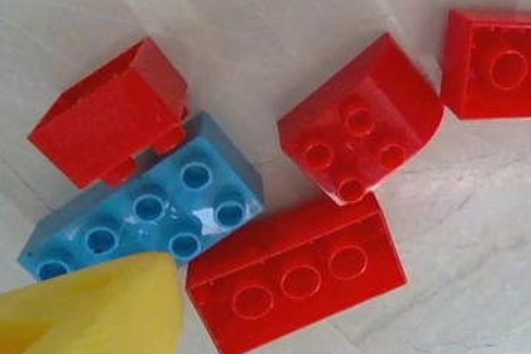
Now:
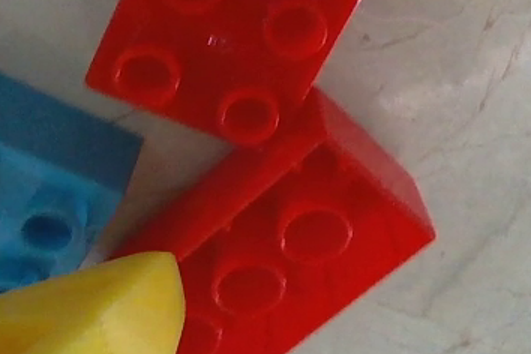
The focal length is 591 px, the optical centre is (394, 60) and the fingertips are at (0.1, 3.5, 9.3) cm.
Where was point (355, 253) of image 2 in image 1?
[361, 280]
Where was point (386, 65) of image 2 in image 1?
[402, 182]
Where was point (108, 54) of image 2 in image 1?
[303, 139]
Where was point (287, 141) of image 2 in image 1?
[357, 206]
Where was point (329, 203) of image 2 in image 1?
[362, 246]
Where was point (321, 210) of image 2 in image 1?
[357, 249]
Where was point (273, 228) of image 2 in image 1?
[328, 251]
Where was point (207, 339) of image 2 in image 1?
[263, 306]
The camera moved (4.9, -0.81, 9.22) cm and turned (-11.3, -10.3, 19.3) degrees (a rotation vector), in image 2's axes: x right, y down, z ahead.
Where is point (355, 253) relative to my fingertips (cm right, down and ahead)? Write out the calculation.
Same point in image 1: (361, 280)
Lens distortion: small
Without the rotation = (361, 280) rotated by (11.3, 10.3, -19.3) degrees = (518, 140)
Parallax in x = 518 − 355 = 163 px
Pixels from centre = 518 − 394 = 124 px
Depth = (focal length × move right − pixels from centre × move ahead) ÷ parallax = (591 × 4.9 − 124 × 9.22) ÷ 163 = (2895.9 − 1143.28) ÷ 163 = 1752.62 ÷ 163 = 10.8 cm
Right of the camera = (x − centre x) × depth ÷ focal length = (355 − 394) × 10.8 ÷ 591 = -0.7 cm
Down from the camera = (y − centre y) × depth ÷ focal length = (253 − 60) × 10.8 ÷ 591 = 3.5 cm
Offset = (right, down, depth) − fingertips = (-0.7, 3.5, 10.8) − (0.1, 3.5, 9.3) = (-0.8, 0.0, 1.5) cm
If I closed now, would that point be between the fingertips? maybe
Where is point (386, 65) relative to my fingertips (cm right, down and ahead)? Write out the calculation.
Same point in image 1: (402, 182)
Lens distortion: small
Without the rotation = (402, 182) rotated by (11.3, 10.3, -19.3) degrees = (528, 40)
Parallax in x = 528 − 386 = 142 px
Pixels from centre = 528 − 394 = 134 px
Depth = (focal length × move right − pixels from centre × move ahead) ÷ parallax = (591 × 4.9 − 134 × 9.22) ÷ 142 = (2895.9 − 1235.48) ÷ 142 = 1660.42 ÷ 142 = 11.7 cm
Right of the camera = (x − centre x) × depth ÷ focal length = (386 − 394) × 11.7 ÷ 591 = -0.2 cm
Down from the camera = (y − centre y) × depth ÷ focal length = (65 − 60) × 11.7 ÷ 591 = 0.1 cm
Offset = (right, down, depth) − fingertips = (-0.2, 0.1, 11.7) − (0.1, 3.5, 9.3) = (-0.3, -3.4, 2.4) cm
If I closed now, would that point be between the fingertips? no
